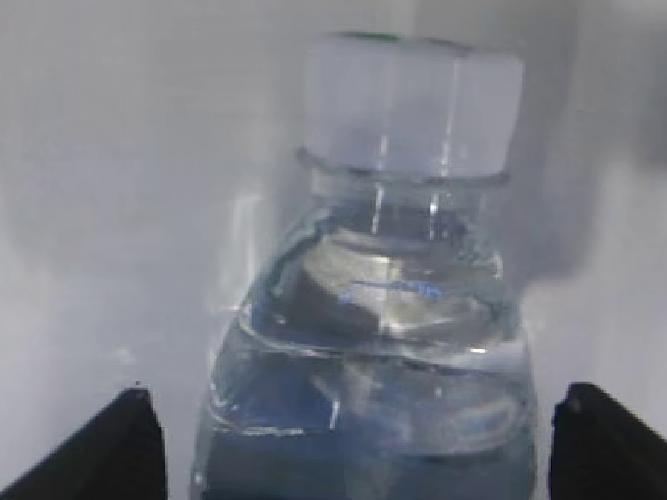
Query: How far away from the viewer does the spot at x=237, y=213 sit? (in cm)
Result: 15.0
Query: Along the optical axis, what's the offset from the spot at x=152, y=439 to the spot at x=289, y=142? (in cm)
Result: 3.3
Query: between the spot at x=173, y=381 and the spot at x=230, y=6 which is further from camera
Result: spot at x=173, y=381
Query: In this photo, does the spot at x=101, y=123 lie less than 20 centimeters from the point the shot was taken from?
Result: yes
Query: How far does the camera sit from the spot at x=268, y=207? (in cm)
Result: 14.9
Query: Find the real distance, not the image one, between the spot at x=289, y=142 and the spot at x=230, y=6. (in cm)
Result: 2.7
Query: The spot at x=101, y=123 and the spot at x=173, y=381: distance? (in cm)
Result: 5.6
